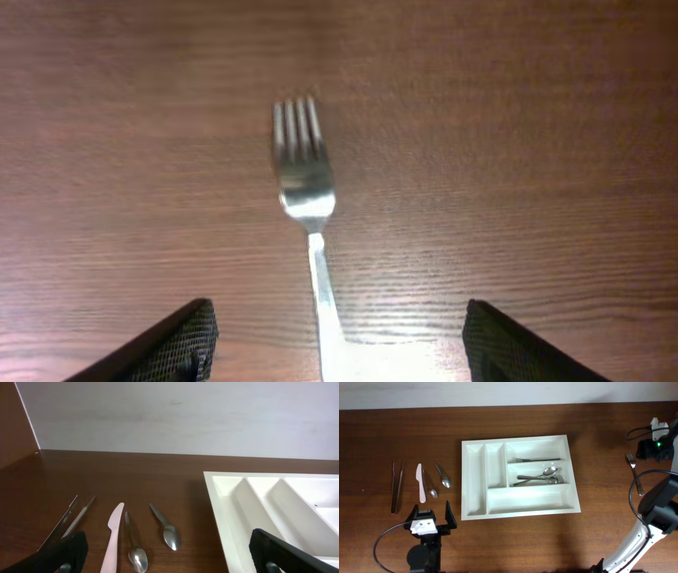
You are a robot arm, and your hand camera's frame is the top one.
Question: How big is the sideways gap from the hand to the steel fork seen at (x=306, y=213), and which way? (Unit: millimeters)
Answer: 15 millimeters to the left.

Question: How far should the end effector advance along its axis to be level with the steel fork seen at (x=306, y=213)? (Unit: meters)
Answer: Roughly 0.084 meters.

